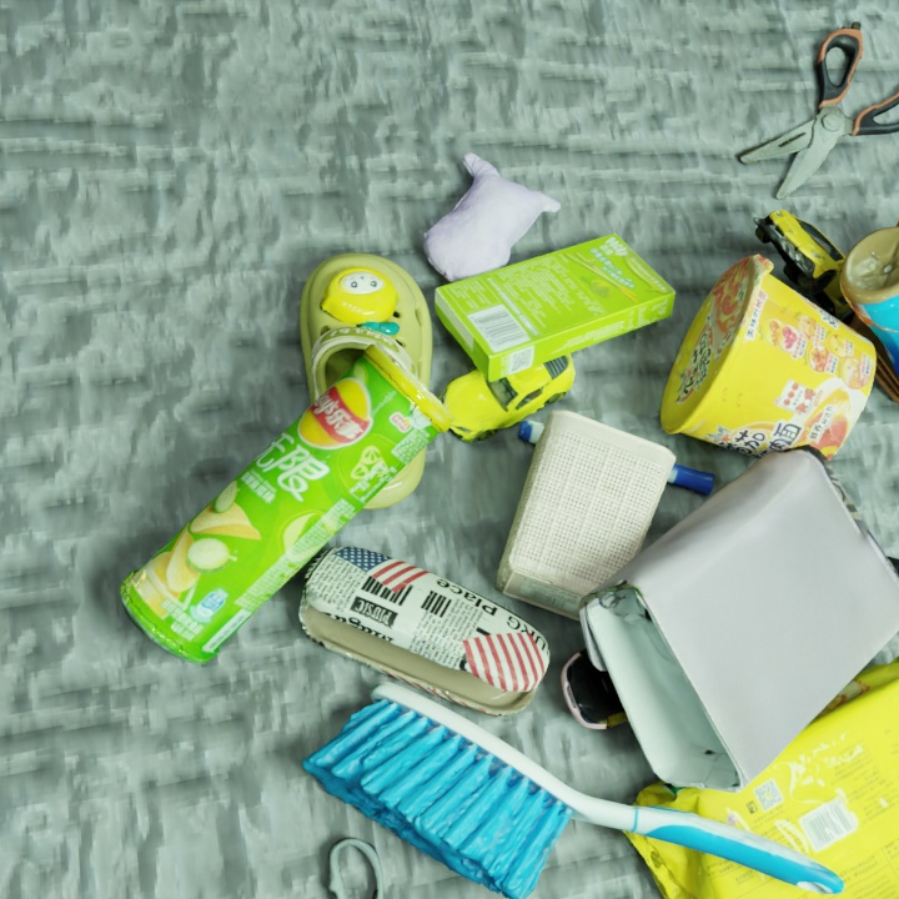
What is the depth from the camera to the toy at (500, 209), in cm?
86.1
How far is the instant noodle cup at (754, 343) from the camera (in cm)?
81.7
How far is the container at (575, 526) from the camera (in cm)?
76.5
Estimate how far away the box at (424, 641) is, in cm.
72.3
